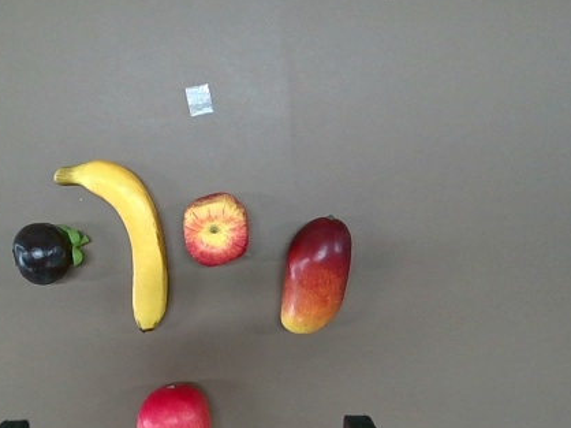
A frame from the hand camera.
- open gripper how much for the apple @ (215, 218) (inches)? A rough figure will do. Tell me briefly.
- The width of the apple @ (215, 218) is 2 in.
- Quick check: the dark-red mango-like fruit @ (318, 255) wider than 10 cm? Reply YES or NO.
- NO
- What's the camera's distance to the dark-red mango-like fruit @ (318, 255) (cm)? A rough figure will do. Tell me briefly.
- The dark-red mango-like fruit @ (318, 255) lies at roughly 51 cm from the camera.
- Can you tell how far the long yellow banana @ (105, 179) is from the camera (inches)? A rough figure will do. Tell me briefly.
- The distance from the camera to the long yellow banana @ (105, 179) is 21 in.
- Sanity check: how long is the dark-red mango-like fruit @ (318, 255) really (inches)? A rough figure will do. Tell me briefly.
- Lengthwise, the dark-red mango-like fruit @ (318, 255) comes in at around 5 in.
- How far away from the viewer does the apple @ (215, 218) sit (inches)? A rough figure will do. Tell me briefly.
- In camera coordinates, the apple @ (215, 218) has a depth of 20 in.
